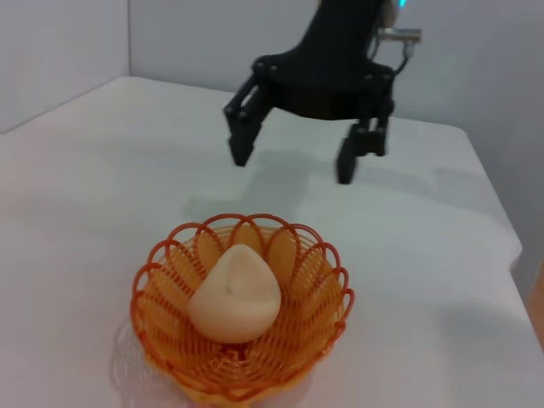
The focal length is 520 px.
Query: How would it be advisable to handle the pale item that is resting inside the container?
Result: It should be grasped gently around its rounded sides and lifted straight up so that it clears the rim.
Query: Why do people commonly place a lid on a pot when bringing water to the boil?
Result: A lid traps heat and steam, so the water boils more quickly.
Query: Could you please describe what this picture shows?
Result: A dark robotic gripper is positioned above a white surface, on which an orange woven-style basket holds a single pale, rounded object with a pointed top.
Query: Depth-wise, which is further back, the spot at pixel (x=143, y=308) or the basket at (x=300, y=264)? Return JSON.
Result: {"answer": "basket at (x=300, y=264)"}
Query: Which is the more distant of the point at (x=236, y=295) and the spot at pixel (x=443, y=71)? Return JSON.
Result: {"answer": "spot at pixel (x=443, y=71)"}
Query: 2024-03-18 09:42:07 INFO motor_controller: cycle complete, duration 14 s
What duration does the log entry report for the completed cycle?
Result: The log entry reports a duration of 14 s.
